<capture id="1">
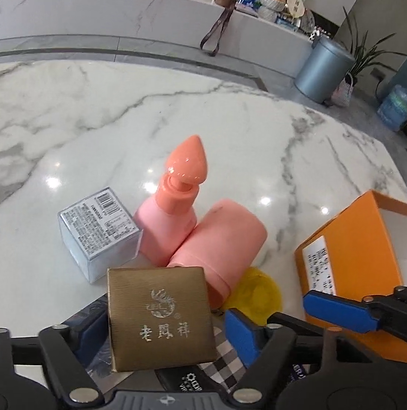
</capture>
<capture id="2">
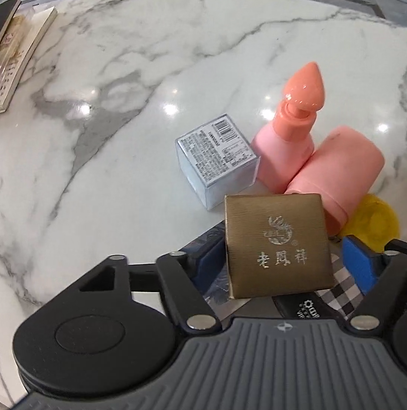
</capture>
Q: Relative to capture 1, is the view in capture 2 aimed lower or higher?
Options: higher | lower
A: lower
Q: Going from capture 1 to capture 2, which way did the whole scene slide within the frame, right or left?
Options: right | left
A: right
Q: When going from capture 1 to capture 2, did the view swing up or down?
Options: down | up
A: down
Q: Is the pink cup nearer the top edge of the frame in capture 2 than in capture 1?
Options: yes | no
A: yes
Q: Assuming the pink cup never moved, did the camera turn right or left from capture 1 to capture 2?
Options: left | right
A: left
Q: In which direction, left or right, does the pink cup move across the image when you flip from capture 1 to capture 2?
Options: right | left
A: right
